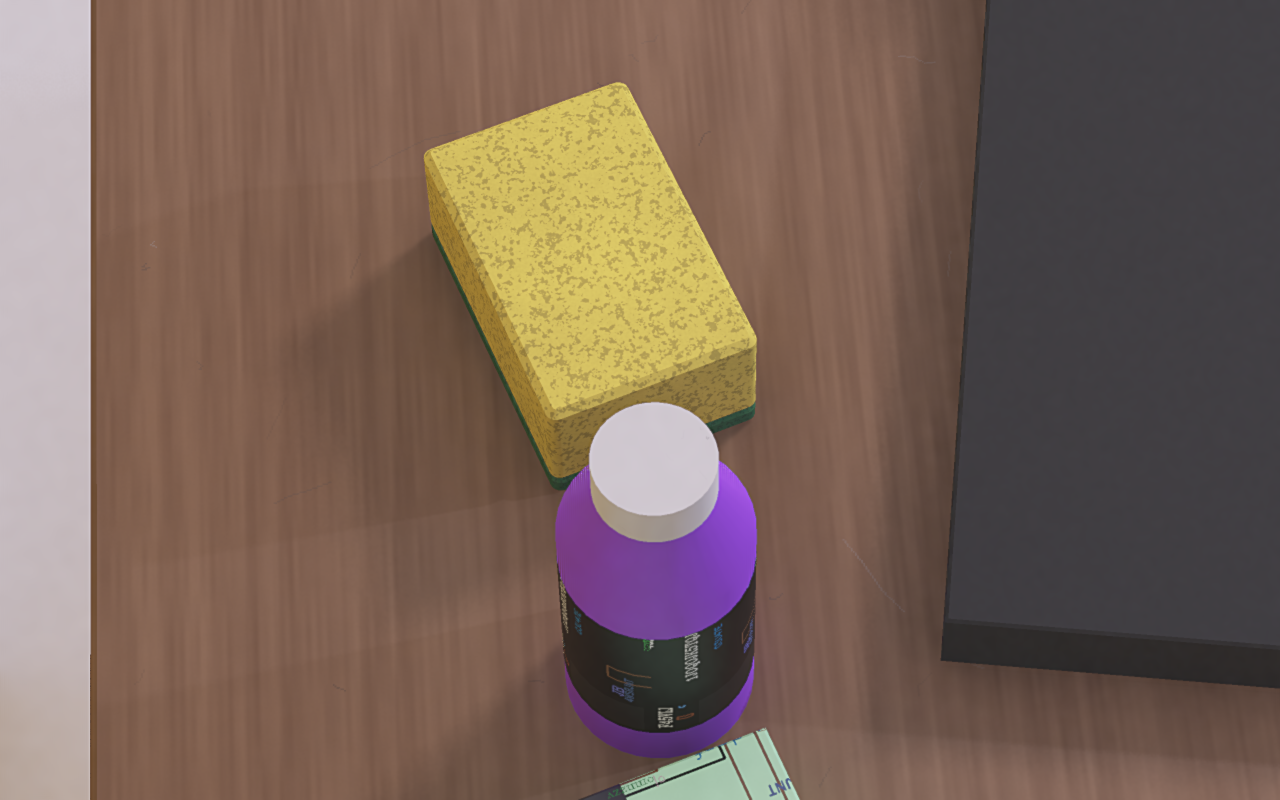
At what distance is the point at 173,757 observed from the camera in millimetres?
1007

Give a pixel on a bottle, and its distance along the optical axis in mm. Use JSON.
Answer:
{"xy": [657, 585], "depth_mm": 932}

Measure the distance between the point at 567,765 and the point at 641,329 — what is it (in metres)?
0.113

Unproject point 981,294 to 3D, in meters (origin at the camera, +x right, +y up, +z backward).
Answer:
(0.090, 0.028, -1.043)

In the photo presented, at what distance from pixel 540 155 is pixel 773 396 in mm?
89

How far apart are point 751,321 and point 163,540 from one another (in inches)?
6.61

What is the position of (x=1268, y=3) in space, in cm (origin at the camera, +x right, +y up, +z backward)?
(17.2, 10.9, -108.9)

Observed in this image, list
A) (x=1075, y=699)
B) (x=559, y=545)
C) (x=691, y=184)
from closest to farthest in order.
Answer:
(x=559, y=545) < (x=1075, y=699) < (x=691, y=184)

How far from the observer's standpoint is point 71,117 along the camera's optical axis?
1.911 meters

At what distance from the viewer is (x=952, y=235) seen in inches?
42.57

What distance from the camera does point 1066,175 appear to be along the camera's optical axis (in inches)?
41.80

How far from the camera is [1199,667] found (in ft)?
3.293

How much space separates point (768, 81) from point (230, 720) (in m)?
0.241

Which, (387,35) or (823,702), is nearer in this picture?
(823,702)

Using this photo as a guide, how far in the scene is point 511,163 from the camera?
104.7 cm

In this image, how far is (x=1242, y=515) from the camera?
3.311 ft

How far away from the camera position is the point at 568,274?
40.53 inches

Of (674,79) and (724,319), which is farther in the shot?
(674,79)
